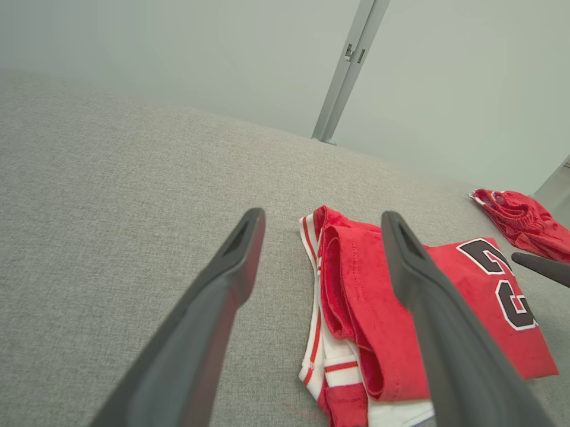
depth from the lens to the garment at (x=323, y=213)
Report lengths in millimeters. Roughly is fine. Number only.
255
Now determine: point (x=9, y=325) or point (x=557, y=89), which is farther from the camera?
point (x=557, y=89)
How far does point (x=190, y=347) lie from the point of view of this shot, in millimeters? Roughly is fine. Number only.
62
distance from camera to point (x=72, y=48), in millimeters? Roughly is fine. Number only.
626
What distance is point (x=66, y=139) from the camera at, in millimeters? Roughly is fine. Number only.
295
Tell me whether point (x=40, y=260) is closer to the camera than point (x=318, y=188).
yes
